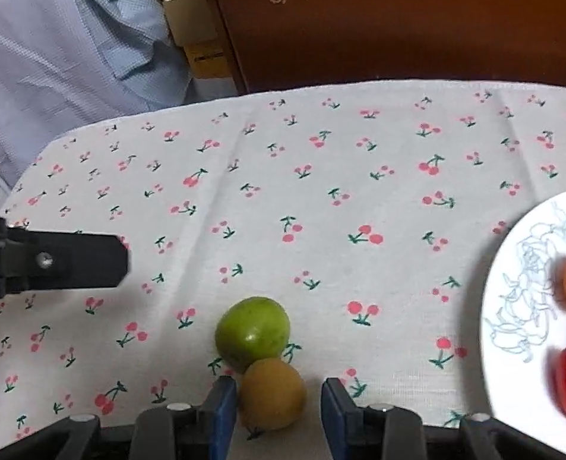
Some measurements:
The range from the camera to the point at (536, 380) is 5.7 in.
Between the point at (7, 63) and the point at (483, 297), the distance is 25.5 in.
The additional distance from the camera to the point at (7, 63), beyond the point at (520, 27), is 9.0 in.
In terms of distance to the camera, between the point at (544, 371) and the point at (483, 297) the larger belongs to the point at (483, 297).
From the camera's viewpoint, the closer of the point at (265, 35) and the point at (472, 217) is the point at (472, 217).
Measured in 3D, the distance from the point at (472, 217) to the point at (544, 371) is 3.8 in.
